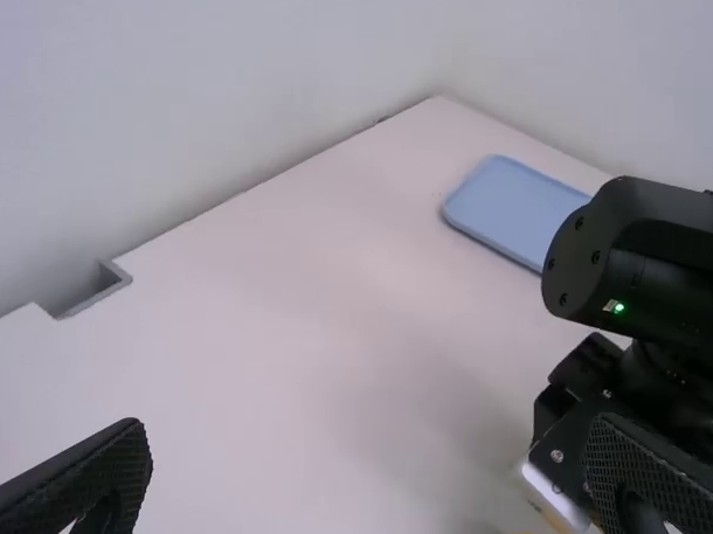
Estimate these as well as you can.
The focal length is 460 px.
pixel (234,381) depth beyond pixel (665,221): 0.164 metres
pixel (282,489) vs pixel (37,284) nearer: pixel (282,489)
larger camera distance pixel (237,191) or pixel (636,98): pixel (636,98)
distance from camera to pixel (475,374): 0.404 metres
